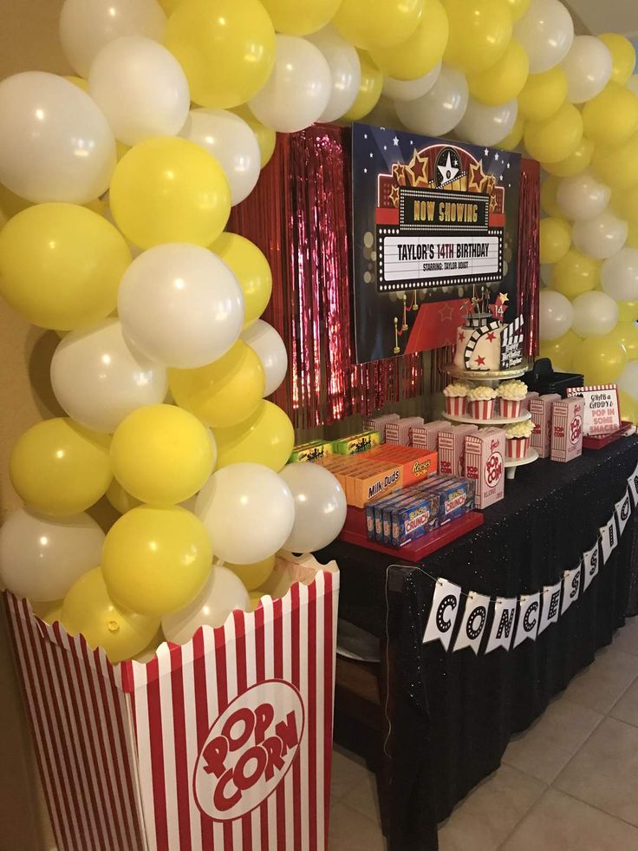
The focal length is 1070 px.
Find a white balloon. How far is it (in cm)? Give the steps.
Location: (180, 305)
Opposite edges: (131, 265), (230, 346)
Apparent size = sqrt((230 - 131)^2 + (346 - 265)^2) = 128 px
True size: about 23.5 cm
Distance from the camera = focal length * true size / apparent size = 1070 * 23.5 / 128 = 196.4 cm
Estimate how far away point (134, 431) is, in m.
2.010
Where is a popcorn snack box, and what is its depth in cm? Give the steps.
Location: (486, 465)
Opposite edges: (485, 428), (487, 506)
Apparent size = sqrt((487 - 485)^2 + (506 - 428)^2) = 78 px
True size: about 19.7 cm
Distance from the camera = focal length * true size / apparent size = 1070 * 19.7 / 78 = 270.2 cm
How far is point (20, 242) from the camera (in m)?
1.936
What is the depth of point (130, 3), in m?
2.075
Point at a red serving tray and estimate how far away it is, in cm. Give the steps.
Location: (417, 546)
Opposite edges: (339, 535), (481, 525)
Apparent size = sqrt((481 - 339)^2 + (535 - 525)^2) = 142 px
True size: about 33.7 cm
Distance from the camera = focal length * true size / apparent size = 1070 * 33.7 / 142 = 253.9 cm
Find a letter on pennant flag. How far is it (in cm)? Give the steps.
Location: (443, 612)
Opposite edges: (435, 640), (449, 582)
Apparent size = sqrt((449 - 435)^2 + (640 - 582)^2) = 60 px
True size: about 13.7 cm
Distance from the camera = focal length * true size / apparent size = 1070 * 13.7 / 60 = 244.3 cm
